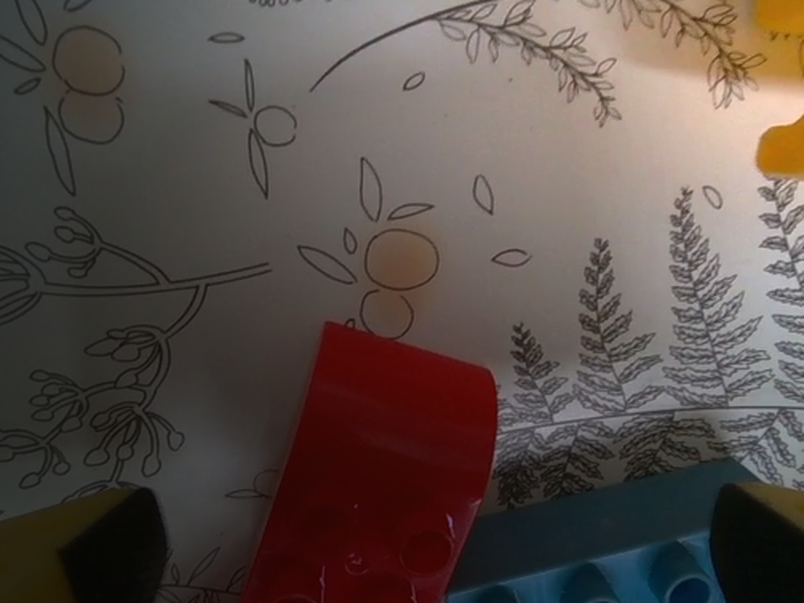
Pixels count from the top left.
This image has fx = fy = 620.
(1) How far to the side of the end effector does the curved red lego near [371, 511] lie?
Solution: About 10mm left.
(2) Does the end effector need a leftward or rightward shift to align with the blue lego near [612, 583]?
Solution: My answer: right.
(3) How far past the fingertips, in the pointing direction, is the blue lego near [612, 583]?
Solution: Approx. 5mm.
